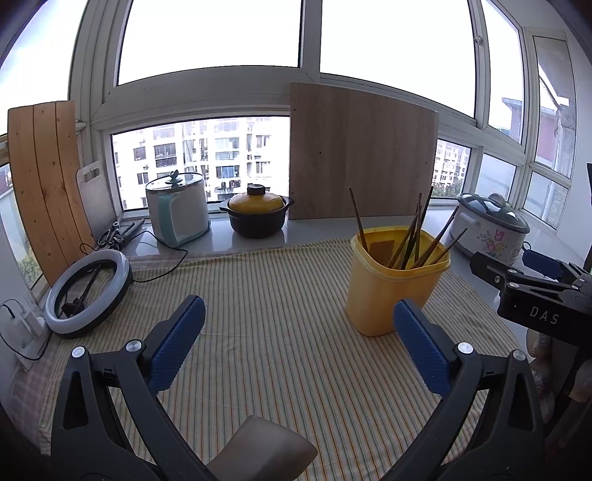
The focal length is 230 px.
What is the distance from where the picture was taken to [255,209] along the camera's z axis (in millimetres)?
548

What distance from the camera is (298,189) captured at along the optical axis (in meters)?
0.662

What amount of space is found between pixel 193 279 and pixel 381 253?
14.04 inches

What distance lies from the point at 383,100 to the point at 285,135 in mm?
339

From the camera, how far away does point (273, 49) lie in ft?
1.675

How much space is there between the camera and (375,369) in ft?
0.876

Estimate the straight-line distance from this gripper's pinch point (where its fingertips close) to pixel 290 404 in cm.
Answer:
19.7

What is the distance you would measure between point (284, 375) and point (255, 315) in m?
0.120

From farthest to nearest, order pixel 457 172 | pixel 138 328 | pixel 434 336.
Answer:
1. pixel 457 172
2. pixel 138 328
3. pixel 434 336

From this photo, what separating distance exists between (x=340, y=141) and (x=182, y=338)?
0.654 m

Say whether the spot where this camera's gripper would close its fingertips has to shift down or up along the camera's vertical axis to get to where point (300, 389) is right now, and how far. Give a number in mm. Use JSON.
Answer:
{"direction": "down", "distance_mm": 163}

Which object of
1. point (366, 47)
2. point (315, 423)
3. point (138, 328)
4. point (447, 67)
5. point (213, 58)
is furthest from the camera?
point (447, 67)

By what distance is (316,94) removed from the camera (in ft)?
1.815

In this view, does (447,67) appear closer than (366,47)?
No

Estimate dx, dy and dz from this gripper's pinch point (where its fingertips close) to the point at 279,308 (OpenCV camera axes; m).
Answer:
(-0.028, 0.091, 0.242)

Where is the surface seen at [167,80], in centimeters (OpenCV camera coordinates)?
(-36.7, -43.8, 46.2)

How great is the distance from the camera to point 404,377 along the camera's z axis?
24.9cm

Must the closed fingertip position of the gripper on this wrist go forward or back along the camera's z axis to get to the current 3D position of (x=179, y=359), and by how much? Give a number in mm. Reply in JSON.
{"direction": "back", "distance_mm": 54}

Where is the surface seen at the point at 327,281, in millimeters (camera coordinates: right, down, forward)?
(60, 94, 440)

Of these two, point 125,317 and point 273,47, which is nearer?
point 125,317

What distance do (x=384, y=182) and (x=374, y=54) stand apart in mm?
489

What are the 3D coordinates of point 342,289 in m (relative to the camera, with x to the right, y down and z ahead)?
(0.086, 0.105, 0.421)

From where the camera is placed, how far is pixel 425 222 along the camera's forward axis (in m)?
0.744

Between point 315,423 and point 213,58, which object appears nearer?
point 315,423

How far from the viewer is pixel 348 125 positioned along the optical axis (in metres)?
0.610

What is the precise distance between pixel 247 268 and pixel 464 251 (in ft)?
1.921

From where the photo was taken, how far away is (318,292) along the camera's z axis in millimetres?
411
